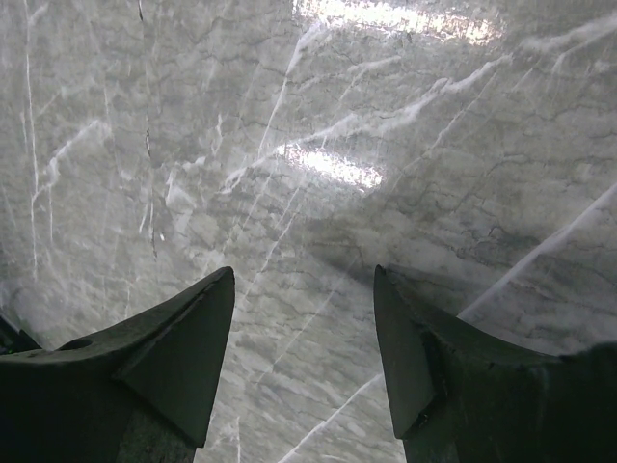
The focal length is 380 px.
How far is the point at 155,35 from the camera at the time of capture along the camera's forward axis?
17.5 centimetres

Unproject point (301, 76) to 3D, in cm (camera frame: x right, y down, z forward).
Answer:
(-0.5, -5.7, 14.1)

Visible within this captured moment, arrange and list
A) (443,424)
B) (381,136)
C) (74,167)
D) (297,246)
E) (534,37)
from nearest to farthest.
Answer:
(443,424) → (534,37) → (381,136) → (297,246) → (74,167)

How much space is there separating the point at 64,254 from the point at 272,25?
0.280m

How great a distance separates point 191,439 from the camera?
0.325ft

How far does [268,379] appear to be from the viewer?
0.703 feet

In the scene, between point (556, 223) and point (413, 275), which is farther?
point (413, 275)

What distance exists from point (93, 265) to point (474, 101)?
0.290m

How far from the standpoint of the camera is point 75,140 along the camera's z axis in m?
0.246

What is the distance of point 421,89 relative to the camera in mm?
119

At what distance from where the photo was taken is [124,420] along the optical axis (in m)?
0.067

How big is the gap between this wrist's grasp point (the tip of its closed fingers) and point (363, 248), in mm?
27

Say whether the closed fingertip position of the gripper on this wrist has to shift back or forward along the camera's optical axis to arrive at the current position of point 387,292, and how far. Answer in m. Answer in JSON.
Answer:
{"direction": "back", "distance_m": 0.029}

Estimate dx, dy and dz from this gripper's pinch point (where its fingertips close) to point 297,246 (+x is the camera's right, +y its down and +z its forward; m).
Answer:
(-0.003, -0.011, 0.020)

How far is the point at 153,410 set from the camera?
0.253 feet

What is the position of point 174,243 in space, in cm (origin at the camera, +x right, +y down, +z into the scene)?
(-8.2, 0.8, 22.1)

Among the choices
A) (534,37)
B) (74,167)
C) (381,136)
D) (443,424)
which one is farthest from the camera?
(74,167)

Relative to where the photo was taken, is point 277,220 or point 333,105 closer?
point 333,105

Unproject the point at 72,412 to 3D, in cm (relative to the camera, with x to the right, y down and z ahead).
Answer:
(-3.6, 2.7, 5.6)

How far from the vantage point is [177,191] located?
20.4cm

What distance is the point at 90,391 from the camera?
5.6cm

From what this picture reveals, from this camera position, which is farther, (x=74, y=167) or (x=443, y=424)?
(x=74, y=167)

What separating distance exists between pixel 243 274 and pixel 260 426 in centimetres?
10.7

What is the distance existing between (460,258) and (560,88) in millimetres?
59

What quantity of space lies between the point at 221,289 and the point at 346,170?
63 millimetres

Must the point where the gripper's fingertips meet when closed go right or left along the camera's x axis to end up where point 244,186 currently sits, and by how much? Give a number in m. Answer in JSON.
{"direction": "left", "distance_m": 0.028}
